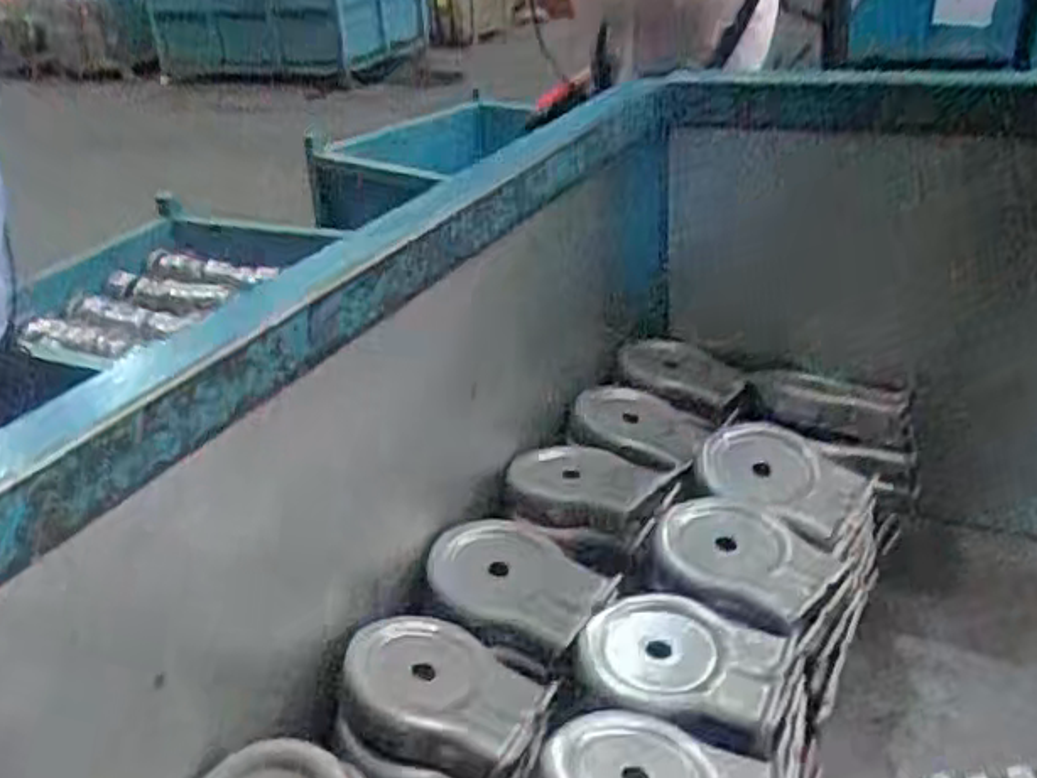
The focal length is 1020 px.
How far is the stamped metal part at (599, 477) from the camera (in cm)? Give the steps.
Endpoints: (508, 467), (665, 482)
Real size ≈ 12.4 cm
Size in pixels = √((665 - 508)² + (482 - 467)²) = 158 px
Distance from the camera = focal length · real size / size in pixels = 1020 · 12.4 / 158 = 80.1 cm
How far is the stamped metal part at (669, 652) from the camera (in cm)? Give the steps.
Endpoints: (578, 636), (782, 686)
Real size ≈ 12.9 cm
Size in pixels = √((782 - 578)² + (686 - 636)²) = 210 px
Distance from the camera = focal length · real size / size in pixels = 1020 · 12.9 / 210 = 62.7 cm
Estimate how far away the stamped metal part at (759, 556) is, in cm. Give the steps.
Endpoints: (655, 525), (825, 595)
Real size ≈ 12.9 cm
Size in pixels = √((825 - 655)² + (595 - 525)²) = 184 px
Distance from the camera = focal length · real size / size in pixels = 1020 · 12.9 / 184 = 71.5 cm
